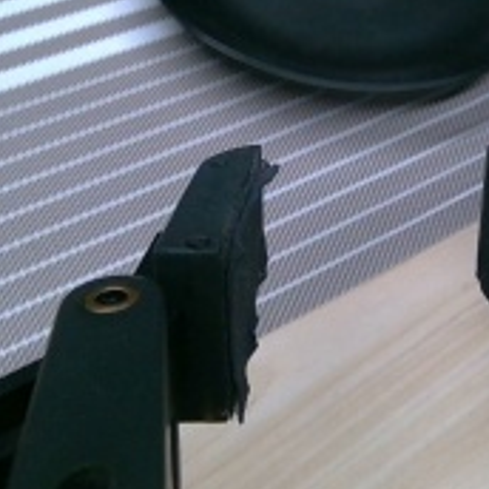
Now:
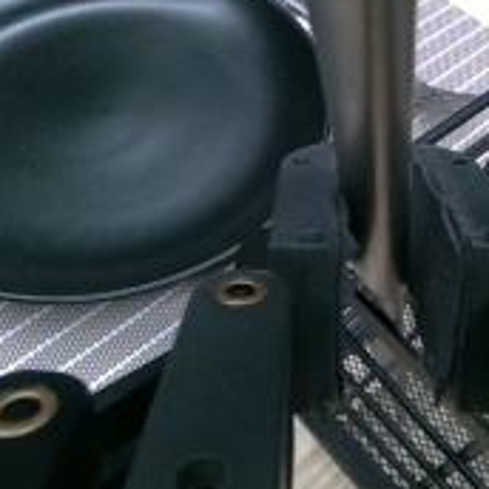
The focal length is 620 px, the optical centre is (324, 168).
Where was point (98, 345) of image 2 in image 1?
[337, 137]
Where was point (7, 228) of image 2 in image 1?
[263, 31]
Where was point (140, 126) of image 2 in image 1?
out of view
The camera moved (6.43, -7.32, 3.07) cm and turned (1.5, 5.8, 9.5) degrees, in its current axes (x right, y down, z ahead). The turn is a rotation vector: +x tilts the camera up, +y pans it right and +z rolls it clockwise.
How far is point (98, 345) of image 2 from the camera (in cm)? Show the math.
In image 1: (337, 137)
Lens distortion: small
Corrected for the turn = (337, 137) rotated by (-1.5, -5.8, -9.5) degrees = (270, 157)
Disparity in y = 157 − 345 = -188 px
Pixels from centre = 157 − 168 = -11 px
Depth = (focal length × move down − pixels from centre × move ahead) ÷ disparity = (620 × (-7.32) − (-11) × 3.07) ÷ (-188) = (-4538.4 − (-33.77)) ÷ (-188) = -4504.63 ÷ (-188) = 24.0 cm
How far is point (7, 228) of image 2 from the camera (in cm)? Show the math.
In image 1: (263, 31)
Lens distortion: small
Corrected for the turn = (263, 31) rotated by (-1.5, -5.8, -9.5) degrees = (179, 63)
Disparity in x = 179 − 7 = 172 px
Pixels from centre = 179 − 324 = -145 px
Depth = (focal length × move right − pixels from centre × move ahead) ÷ disparity = (620 × 6.43 − (-145) × 3.07) ÷ 172 = (3986.6 − (-445.15)) ÷ 172 = 4431.75 ÷ 172 = 25.8 cm
